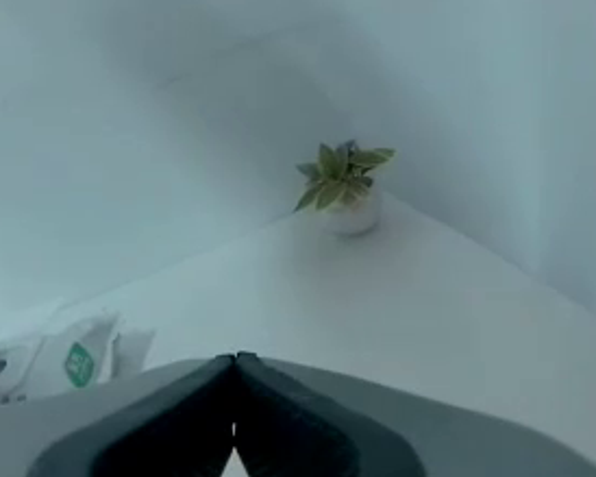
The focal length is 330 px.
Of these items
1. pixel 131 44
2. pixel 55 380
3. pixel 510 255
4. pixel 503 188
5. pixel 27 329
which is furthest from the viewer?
pixel 510 255

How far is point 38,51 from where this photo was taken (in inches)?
9.93

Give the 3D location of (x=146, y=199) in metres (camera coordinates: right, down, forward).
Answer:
(-0.175, -0.043, 0.352)

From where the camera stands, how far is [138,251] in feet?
1.226

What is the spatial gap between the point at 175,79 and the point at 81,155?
139mm

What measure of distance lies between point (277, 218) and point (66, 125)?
0.896 feet

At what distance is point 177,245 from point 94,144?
15.5cm

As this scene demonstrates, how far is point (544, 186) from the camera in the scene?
49.3 cm

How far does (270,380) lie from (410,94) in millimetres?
395

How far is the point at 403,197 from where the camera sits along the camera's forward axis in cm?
43.9

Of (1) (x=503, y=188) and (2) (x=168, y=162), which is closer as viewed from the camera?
(2) (x=168, y=162)

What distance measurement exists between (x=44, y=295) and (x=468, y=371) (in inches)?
18.39

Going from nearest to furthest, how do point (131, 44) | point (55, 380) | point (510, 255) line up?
point (55, 380) < point (131, 44) < point (510, 255)

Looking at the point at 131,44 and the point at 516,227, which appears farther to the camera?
the point at 516,227

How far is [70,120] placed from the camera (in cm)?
29.3

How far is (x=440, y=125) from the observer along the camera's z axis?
41.5cm

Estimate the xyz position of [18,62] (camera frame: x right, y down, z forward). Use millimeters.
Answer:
(-305, -189, 249)

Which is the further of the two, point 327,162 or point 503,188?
point 503,188

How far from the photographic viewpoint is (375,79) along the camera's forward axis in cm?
36.8

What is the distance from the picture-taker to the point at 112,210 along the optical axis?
1.135 feet

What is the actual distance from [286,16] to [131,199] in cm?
27.6

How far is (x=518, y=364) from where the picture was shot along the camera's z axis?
6.33 inches

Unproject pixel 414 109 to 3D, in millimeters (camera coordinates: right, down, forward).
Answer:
(153, -159, 396)
